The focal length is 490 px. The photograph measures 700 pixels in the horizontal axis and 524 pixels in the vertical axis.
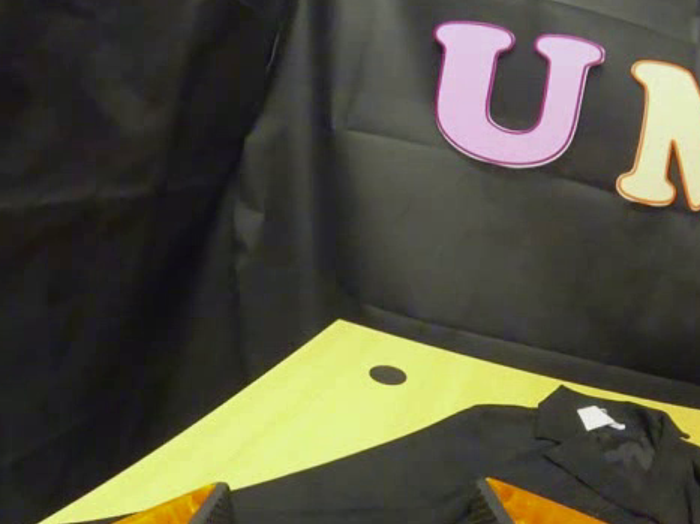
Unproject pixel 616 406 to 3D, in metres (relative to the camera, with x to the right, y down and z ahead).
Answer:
(0.356, 0.220, 0.537)

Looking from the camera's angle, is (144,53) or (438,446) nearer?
(438,446)

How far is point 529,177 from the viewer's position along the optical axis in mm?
781

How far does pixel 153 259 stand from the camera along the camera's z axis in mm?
695

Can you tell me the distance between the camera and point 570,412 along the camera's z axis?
51.9cm

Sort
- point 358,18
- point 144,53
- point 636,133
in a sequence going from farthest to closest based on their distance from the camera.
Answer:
1. point 358,18
2. point 636,133
3. point 144,53

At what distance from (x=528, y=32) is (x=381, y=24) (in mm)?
290

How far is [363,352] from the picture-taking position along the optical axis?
66.0 centimetres

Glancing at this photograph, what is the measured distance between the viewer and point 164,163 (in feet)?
2.17

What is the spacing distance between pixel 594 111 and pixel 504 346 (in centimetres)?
51.6

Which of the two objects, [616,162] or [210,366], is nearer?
[616,162]

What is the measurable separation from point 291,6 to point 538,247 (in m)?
0.74

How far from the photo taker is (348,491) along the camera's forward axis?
14.71 inches

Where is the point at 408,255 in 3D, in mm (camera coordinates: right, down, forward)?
(111, -14, 894)

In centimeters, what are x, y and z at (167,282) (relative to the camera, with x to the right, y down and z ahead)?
(-30.2, 3.8, 74.3)

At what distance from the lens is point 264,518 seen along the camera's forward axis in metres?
0.33

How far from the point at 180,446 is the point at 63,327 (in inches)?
10.51

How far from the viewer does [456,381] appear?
612 millimetres

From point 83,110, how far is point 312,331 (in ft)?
2.35

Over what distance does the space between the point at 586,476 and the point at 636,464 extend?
0.09m

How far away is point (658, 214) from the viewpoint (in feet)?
2.29

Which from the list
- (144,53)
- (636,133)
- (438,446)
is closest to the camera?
(438,446)
